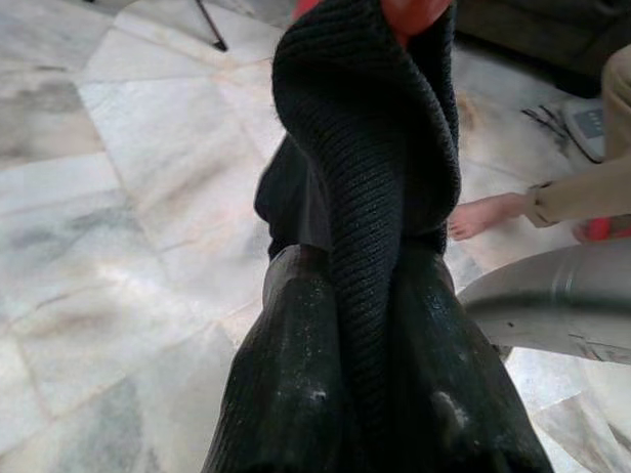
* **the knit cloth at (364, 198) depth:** 6.7 centimeters
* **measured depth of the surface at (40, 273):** 82.2 centimeters
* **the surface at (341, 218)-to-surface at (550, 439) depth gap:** 79.0 centimeters
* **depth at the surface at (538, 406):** 88.7 centimeters
